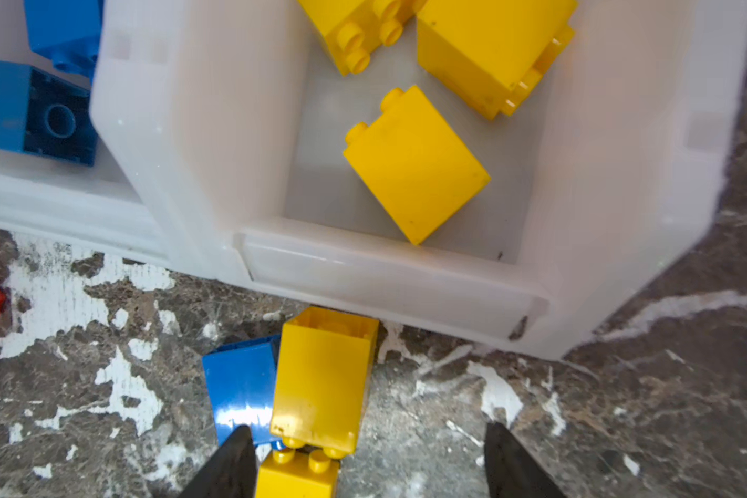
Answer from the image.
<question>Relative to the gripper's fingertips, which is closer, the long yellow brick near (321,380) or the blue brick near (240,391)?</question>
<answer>The long yellow brick.</answer>
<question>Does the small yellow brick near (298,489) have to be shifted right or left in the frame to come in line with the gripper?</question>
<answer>Right.</answer>
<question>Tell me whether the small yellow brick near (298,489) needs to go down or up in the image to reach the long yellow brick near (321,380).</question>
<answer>Up.</answer>
